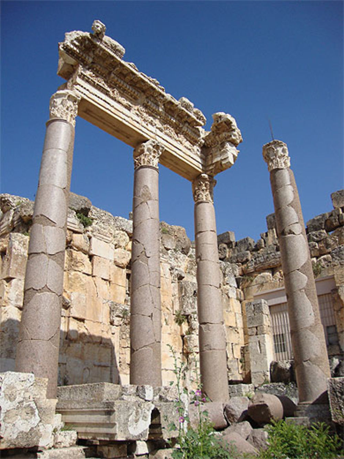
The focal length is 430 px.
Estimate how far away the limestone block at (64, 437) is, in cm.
643.4
